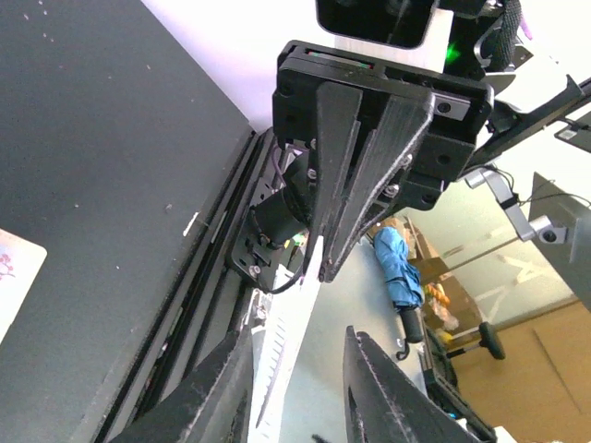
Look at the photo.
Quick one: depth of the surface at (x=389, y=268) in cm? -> 80.0
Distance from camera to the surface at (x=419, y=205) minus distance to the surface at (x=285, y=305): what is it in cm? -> -24.7
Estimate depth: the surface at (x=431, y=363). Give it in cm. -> 75.4
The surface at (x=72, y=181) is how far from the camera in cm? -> 30.0
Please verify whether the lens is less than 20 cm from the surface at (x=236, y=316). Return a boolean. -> False
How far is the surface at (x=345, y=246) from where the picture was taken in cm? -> 13.8
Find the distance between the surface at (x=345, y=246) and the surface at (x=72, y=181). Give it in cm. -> 26.6
